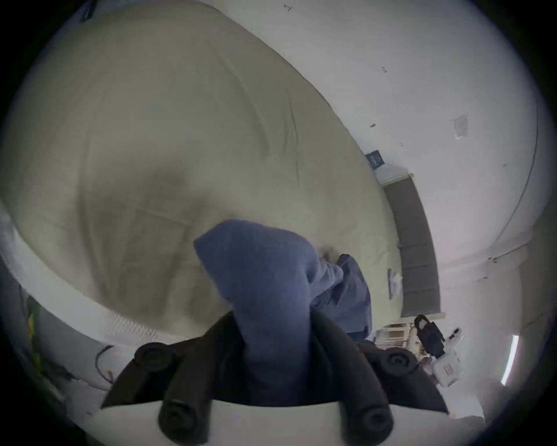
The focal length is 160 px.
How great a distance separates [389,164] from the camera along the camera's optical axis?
1.17 metres

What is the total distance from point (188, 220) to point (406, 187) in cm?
156.1

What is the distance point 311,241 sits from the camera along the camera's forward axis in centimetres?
28.2

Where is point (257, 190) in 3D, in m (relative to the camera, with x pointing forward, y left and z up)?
(0.223, 0.030, 0.047)

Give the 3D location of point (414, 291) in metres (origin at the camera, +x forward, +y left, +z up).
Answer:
(0.771, -0.878, -0.436)

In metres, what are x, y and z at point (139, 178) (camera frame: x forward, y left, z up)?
(0.119, 0.136, 0.045)

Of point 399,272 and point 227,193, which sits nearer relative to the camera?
point 227,193

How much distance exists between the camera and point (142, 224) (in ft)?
0.37

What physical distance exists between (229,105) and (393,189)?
4.824ft

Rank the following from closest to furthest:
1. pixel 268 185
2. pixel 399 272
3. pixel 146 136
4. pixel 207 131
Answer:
pixel 146 136, pixel 207 131, pixel 268 185, pixel 399 272

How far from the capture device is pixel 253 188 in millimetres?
220

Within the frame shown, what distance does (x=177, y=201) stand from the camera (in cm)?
14.3

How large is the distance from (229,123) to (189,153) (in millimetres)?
91

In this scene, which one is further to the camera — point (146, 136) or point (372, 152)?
point (372, 152)

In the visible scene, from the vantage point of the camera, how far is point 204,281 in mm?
143

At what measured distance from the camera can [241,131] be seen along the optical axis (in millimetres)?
227

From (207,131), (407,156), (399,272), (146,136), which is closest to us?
(146,136)

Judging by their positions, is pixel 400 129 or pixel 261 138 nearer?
pixel 261 138

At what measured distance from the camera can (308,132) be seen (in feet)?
1.35

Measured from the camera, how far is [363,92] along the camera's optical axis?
28.89 inches

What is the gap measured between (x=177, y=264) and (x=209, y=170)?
11.0 centimetres

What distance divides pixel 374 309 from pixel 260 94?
0.74m

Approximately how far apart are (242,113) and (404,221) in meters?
1.30
